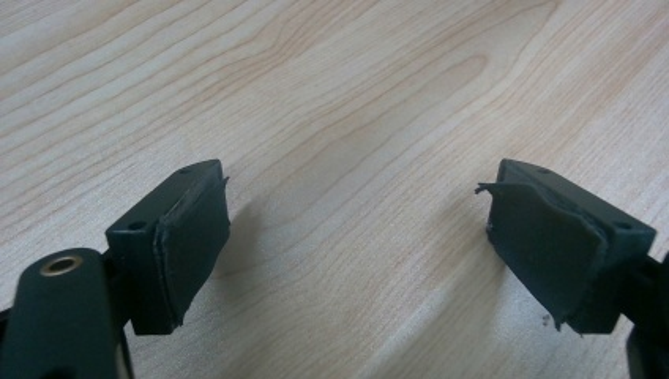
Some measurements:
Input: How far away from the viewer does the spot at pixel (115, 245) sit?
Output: 62 millimeters
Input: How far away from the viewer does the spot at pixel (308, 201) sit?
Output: 109 millimeters
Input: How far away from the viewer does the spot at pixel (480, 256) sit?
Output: 103 millimeters
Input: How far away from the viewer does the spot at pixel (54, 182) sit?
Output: 111 millimeters
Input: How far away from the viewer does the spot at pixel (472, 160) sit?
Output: 116 millimeters
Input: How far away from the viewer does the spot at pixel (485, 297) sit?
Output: 99 millimeters
